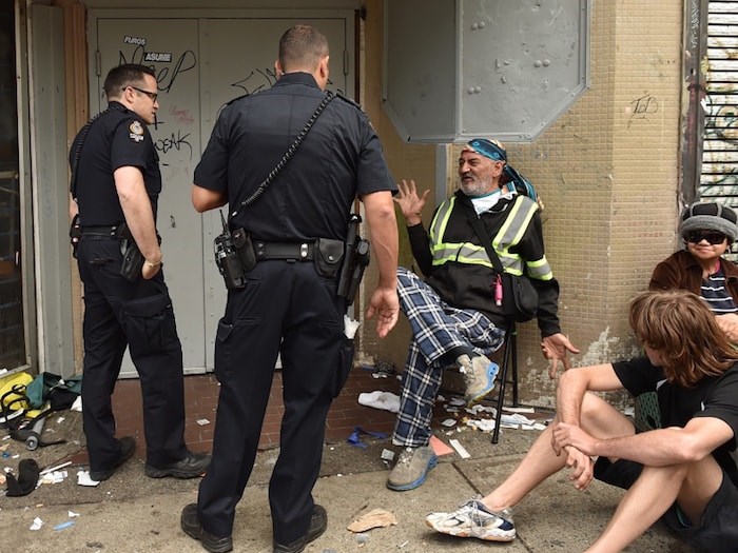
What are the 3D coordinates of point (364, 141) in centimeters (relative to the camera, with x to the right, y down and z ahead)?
(-2, -51, 307)

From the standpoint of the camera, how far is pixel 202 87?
5.19 meters

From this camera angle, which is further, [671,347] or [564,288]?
[564,288]

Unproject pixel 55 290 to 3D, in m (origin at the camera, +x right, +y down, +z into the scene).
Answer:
(-1.99, 0.09, 5.12)

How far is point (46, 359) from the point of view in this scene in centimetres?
514

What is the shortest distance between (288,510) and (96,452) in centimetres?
120

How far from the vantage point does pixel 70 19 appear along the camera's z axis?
504cm

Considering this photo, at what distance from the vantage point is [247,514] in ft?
11.4

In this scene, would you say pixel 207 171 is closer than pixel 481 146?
Yes

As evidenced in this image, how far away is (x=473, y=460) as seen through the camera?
404 centimetres

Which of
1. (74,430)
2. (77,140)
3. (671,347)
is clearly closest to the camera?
(671,347)

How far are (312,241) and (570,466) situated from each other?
4.15ft

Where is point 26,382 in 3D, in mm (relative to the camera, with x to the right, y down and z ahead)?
(-2089, 650, 4941)

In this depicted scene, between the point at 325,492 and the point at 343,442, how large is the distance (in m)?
0.60

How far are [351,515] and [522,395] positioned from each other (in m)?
1.60

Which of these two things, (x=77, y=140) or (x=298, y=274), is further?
(x=77, y=140)

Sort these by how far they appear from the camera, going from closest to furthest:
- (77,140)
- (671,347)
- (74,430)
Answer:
(671,347)
(77,140)
(74,430)

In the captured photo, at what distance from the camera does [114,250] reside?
3.67 m

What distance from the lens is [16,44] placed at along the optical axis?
4.85 metres

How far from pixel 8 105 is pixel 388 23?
2.39m

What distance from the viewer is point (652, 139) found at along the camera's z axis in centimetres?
441

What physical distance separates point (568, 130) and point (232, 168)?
2199mm

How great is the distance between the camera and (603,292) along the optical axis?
445cm
